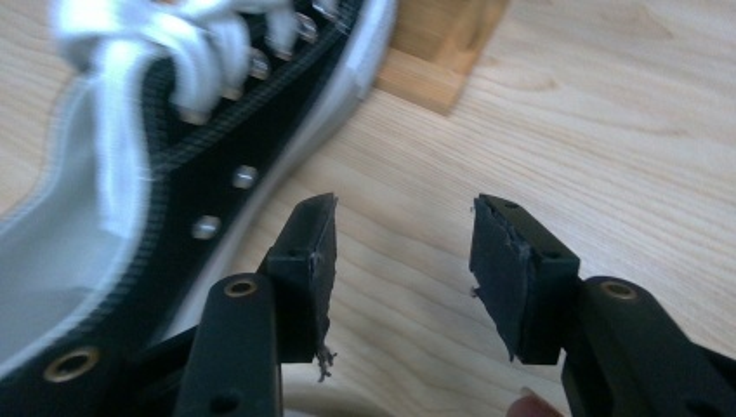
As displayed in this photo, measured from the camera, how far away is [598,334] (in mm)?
61

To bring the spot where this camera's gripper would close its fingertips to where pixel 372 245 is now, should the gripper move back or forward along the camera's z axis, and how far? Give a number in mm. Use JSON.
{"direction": "forward", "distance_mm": 56}

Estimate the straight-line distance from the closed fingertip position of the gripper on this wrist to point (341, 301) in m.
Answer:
0.061

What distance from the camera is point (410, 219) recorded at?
0.173 m

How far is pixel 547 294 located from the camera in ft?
0.240

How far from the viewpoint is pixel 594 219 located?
0.557 ft

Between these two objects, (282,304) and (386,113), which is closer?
(282,304)

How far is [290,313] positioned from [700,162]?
207mm

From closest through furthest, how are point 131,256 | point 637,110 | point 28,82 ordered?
point 131,256 < point 637,110 < point 28,82

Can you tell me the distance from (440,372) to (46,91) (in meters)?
0.254

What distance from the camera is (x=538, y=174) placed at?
179 mm

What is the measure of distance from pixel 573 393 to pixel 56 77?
0.924ft

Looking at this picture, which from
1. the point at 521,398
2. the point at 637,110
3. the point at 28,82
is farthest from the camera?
the point at 28,82

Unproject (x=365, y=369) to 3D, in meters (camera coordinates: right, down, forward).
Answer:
(-0.001, 0.064, 0.149)

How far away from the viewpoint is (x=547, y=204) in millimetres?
173

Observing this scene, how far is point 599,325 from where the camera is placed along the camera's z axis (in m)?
0.061

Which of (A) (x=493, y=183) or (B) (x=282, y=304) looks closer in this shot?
(B) (x=282, y=304)

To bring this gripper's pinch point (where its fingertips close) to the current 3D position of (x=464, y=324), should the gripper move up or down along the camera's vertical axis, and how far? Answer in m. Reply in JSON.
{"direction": "down", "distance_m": 0.041}

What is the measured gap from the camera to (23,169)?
0.627 feet

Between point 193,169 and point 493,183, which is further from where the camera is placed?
point 493,183

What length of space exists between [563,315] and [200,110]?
0.121 m

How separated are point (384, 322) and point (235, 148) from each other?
90 mm

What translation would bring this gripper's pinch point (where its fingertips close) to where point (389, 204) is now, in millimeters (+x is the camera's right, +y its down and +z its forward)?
(2, -8, 64)

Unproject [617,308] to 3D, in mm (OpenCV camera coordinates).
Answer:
(41, 17, 62)

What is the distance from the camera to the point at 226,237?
14.4cm

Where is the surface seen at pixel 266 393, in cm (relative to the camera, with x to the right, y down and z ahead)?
(-1.3, 2.3, 4.7)

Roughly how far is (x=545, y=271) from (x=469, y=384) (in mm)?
93
